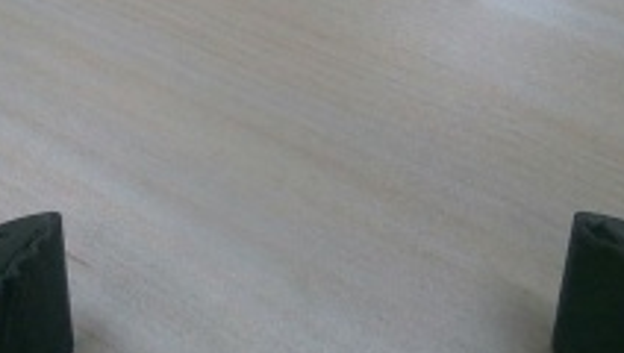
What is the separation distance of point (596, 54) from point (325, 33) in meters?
0.058

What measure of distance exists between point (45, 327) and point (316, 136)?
65mm

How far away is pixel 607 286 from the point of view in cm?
8.2

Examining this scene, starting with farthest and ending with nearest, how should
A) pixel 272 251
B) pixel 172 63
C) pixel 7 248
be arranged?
pixel 172 63 > pixel 272 251 > pixel 7 248

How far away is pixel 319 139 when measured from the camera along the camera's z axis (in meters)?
0.126

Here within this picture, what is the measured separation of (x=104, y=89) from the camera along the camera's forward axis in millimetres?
129

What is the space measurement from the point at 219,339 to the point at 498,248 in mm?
52

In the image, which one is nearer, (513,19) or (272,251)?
(272,251)

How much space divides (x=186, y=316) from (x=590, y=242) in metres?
0.062

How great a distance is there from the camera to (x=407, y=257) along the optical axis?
0.374 feet

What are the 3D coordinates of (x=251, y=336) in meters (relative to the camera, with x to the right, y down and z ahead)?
(-0.010, 0.026, 0.104)

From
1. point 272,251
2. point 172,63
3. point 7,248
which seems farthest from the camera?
point 172,63

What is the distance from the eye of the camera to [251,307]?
107 mm

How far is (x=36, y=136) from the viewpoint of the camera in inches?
4.78

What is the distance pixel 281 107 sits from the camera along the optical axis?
13.0cm

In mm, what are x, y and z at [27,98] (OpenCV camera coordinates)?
(-58, -16, 126)

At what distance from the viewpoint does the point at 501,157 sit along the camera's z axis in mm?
127

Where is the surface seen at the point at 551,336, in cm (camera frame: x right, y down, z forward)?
(3.9, 2.7, 10.8)

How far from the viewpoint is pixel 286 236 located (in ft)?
0.375

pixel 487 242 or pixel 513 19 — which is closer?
pixel 487 242

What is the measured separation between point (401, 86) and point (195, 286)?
6.0 cm

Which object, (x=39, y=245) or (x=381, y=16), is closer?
(x=39, y=245)
